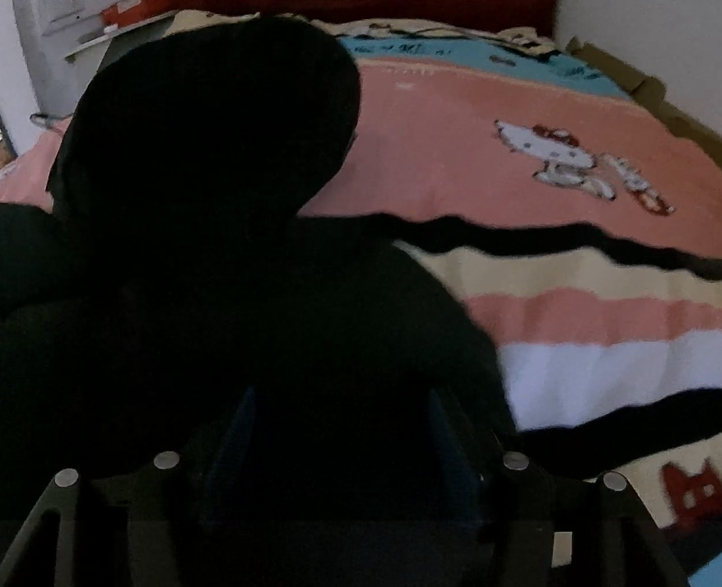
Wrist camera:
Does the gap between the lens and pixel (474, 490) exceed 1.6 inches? yes
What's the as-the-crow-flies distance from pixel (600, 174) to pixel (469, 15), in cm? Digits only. 106.0
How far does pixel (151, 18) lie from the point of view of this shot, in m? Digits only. 0.883
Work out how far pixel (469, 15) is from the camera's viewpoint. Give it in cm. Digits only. 98.4
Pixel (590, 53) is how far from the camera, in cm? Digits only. 79.8
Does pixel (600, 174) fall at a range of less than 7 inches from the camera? no
